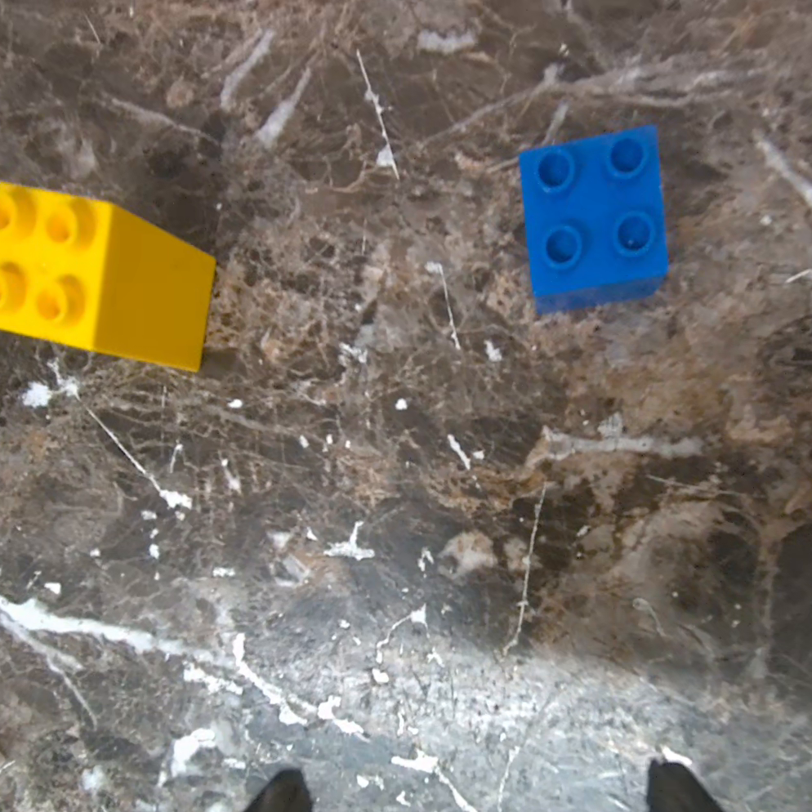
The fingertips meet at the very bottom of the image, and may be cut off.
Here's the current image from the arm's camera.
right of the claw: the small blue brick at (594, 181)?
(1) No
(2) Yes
(2) Yes
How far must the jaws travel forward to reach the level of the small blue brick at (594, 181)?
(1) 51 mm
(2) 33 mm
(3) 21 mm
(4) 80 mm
(4) 80 mm
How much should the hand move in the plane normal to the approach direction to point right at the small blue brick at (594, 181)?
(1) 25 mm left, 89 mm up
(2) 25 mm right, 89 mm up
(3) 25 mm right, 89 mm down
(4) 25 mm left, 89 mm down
(2) 25 mm right, 89 mm up
